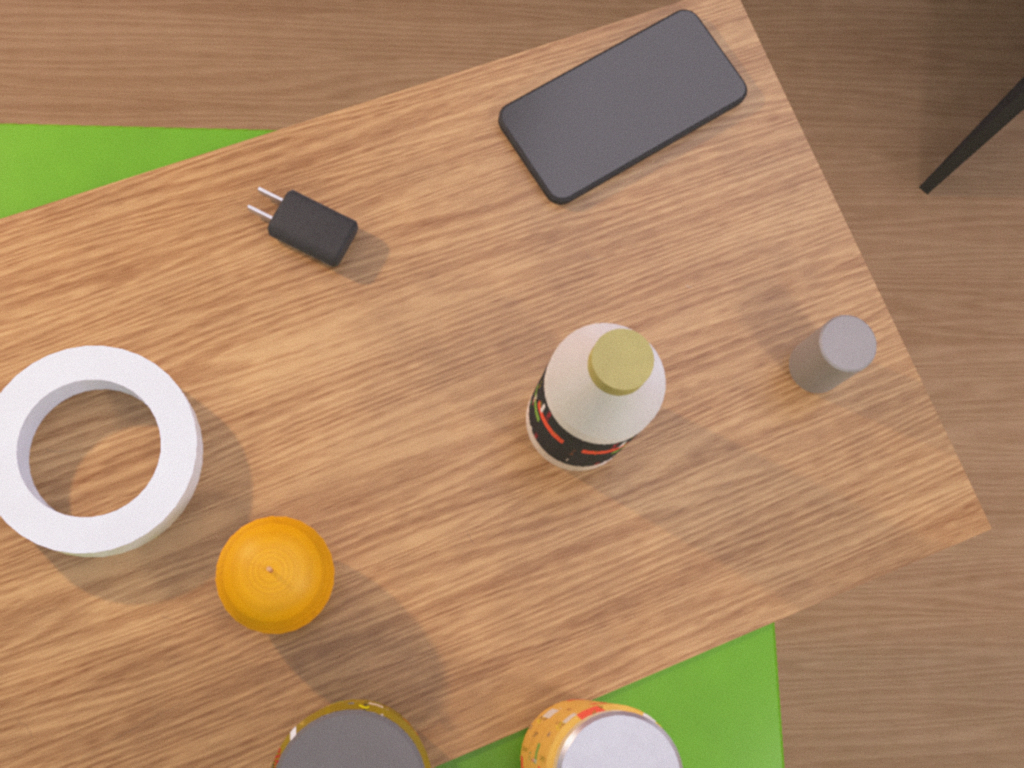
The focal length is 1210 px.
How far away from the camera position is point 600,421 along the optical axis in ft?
1.96

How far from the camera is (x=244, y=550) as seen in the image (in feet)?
2.04

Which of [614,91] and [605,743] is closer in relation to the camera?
[605,743]

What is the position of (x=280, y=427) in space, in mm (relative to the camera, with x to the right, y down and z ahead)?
(-132, 25, 691)

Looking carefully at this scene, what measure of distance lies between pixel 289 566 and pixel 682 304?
283 millimetres

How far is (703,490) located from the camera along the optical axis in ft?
2.32

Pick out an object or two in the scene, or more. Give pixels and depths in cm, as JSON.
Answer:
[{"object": "cylinder", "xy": [832, 354], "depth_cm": 67.6}, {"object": "charger", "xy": [309, 226], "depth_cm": 70.3}]

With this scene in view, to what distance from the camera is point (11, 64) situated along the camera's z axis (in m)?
1.42

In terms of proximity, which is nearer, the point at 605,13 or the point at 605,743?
the point at 605,743

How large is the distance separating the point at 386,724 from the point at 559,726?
0.08 metres

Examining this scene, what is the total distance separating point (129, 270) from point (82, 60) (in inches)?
33.29

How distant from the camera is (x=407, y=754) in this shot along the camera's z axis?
1.852 ft

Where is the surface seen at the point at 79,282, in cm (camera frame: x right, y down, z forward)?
(-25.0, -5.9, 69.9)

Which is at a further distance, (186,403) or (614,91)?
(614,91)

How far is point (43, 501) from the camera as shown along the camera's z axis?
0.66 metres

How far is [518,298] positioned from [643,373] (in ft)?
0.56

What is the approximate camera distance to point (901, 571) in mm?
1390

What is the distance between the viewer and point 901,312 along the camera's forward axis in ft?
4.80
